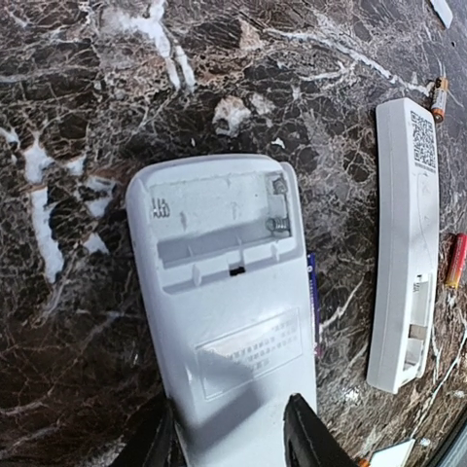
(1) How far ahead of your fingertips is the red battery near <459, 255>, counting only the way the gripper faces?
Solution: Around 117 mm.
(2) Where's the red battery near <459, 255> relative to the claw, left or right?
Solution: Right.
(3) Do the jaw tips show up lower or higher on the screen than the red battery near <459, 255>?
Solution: Lower.
